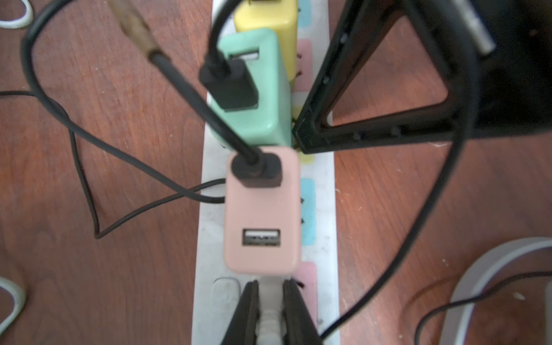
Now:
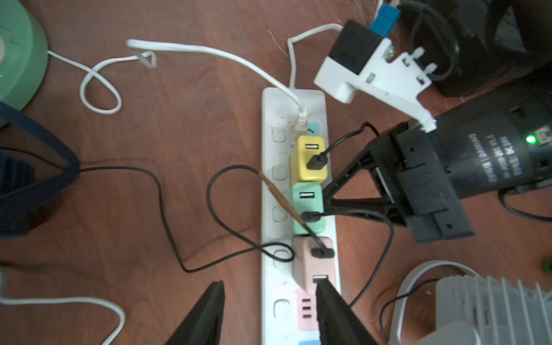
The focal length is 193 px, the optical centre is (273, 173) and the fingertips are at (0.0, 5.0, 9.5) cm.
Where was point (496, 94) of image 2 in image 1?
out of view
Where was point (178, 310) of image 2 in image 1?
[91, 294]
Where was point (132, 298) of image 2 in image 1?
[36, 274]
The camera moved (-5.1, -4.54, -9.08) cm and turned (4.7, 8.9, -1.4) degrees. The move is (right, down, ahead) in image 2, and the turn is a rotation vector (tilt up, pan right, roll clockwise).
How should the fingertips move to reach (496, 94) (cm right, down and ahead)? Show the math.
Same point in image 1: out of view, so can't triangulate
Depth ~ 12.0 cm
Right of the camera ~ 13.9 cm
Down from the camera ~ -4.6 cm
From the fingertips = (right, down, depth) - fingertips = (13.9, -4.6, 12.0) - (0.0, 5.0, 9.5) = (13.9, -9.6, 2.5) cm
Between the fingers? no
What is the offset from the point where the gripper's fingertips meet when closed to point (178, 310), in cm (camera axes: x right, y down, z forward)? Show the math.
Same point in image 1: (91, 294)
Lens distortion: small
With the camera's turn undone = (91, 294) rotated by (-4.7, -8.9, 1.4) degrees = (4, 339)
Parallax in x = 4 - 178 = -174 px
Pixels from centre = 4 - 273 = -269 px
Depth = (focal length * move right - pixels from centre * move ahead) / parallax = (193 * (-5.1) - (-269) * (-9.08)) / (-174) = (-984.3 - 2442.52) / (-174) = -3426.82 / (-174) = 19.7 cm
Right of the camera ~ -9.8 cm
Down from the camera ~ 13.1 cm
From the fingertips = (right, down, depth) - fingertips = (-9.8, 13.1, 19.7) - (0.0, 5.0, 9.5) = (-9.8, 8.1, 10.2) cm
Between the fingers? no
